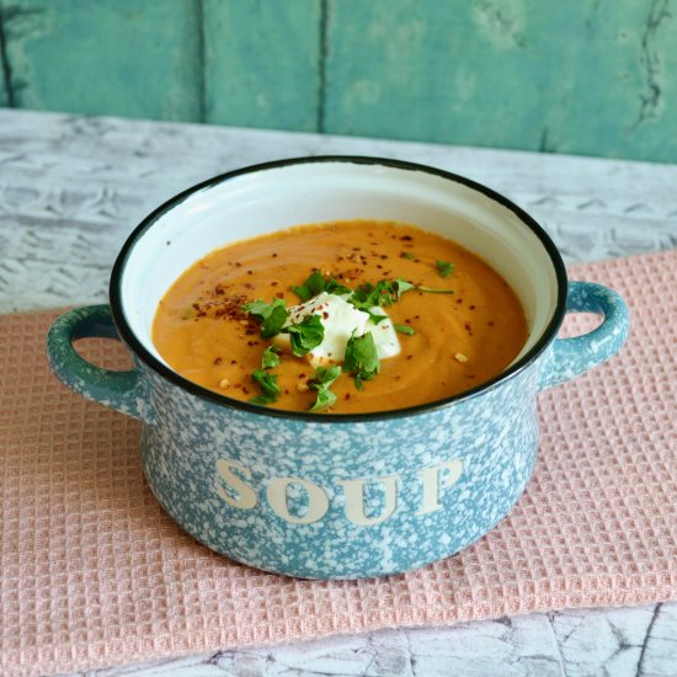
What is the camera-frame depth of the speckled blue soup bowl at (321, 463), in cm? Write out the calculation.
Edge pixels: (156, 208), (504, 519)
True size parallel to the image plane: about 14.4 cm
Size in the image = sqrt((504 - 156)^2 + (519 - 208)^2) = 467 px
Focal length: about 1430 px
Distance from the camera = focal length * true size / size in the image = 1430 * 14.4 / 467 = 44.1 cm
